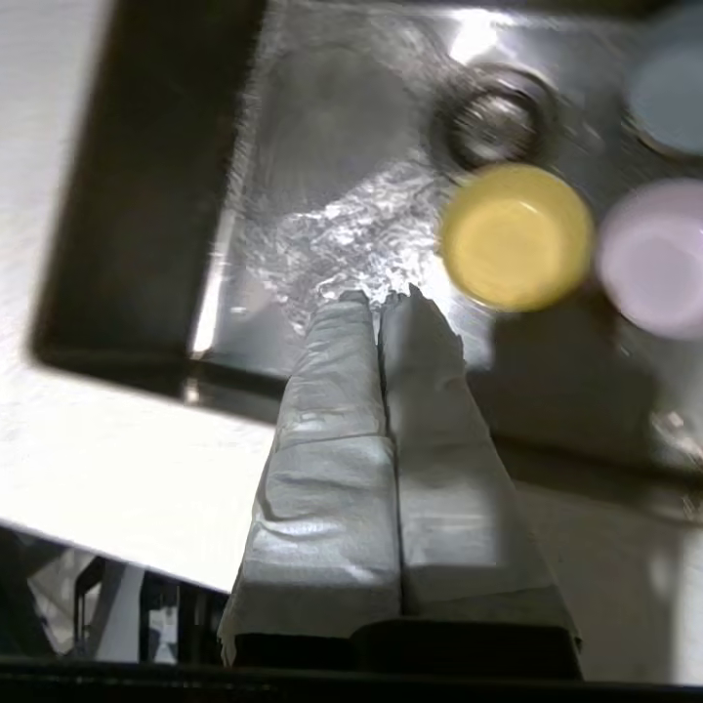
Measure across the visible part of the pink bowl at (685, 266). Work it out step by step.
Physical span: about 12.1 cm
Edges: (685, 180), (685, 338)
Apparent span = 338 - 180 = 158 px
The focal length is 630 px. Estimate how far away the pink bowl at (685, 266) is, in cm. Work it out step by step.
Depth = focal length * physical span / apparent span = 630 * 12.1 / 158 = 48.2 cm
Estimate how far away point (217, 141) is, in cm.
56.8
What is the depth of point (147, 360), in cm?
52.3
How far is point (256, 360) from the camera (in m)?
0.589
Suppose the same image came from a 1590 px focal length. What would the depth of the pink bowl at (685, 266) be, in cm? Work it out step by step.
Depth = focal length * physical span / apparent span = 1590 * 12.1 / 158 = 121.8 cm
